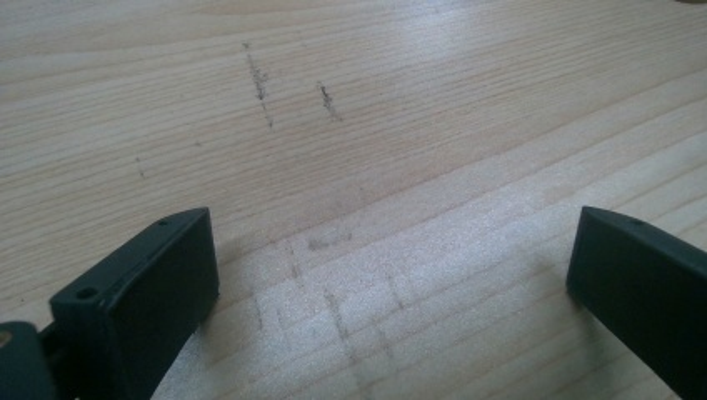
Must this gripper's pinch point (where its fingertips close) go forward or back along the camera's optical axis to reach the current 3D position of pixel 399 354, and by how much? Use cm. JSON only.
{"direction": "back", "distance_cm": 2.4}

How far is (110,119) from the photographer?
122mm

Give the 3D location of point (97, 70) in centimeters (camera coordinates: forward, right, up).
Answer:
(13.2, -9.4, 4.7)

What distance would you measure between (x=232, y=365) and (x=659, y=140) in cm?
14.6

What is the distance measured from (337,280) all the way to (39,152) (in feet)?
0.35

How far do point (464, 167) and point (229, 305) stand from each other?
0.08m

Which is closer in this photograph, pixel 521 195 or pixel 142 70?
pixel 521 195

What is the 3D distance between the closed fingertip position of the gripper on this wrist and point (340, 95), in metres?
0.05

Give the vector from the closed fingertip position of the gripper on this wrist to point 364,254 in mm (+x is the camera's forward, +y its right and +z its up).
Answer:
(-13, -7, -8)

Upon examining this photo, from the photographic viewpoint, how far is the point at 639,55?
13.4cm

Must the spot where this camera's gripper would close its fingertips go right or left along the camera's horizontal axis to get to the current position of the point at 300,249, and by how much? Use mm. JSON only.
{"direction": "left", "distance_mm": 25}

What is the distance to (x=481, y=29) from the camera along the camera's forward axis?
14.0 centimetres

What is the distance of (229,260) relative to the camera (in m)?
0.10

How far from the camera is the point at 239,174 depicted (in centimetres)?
11.3

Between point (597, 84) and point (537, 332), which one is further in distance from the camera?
point (597, 84)

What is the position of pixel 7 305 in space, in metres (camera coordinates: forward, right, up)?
(0.095, -0.092, -0.028)

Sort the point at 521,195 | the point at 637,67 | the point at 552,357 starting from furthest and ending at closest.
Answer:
the point at 637,67 > the point at 521,195 > the point at 552,357

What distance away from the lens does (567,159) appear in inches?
4.50

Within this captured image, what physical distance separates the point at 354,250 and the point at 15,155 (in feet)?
0.37

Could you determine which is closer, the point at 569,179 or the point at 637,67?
the point at 569,179

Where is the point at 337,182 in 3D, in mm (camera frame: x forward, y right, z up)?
(111, -5, 5)

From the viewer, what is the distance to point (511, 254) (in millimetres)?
101

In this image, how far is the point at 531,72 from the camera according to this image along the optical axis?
0.13 m

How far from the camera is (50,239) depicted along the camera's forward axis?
0.10m

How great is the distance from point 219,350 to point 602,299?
88 mm

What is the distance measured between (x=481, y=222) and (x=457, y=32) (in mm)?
80

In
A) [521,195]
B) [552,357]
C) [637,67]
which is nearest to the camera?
[552,357]
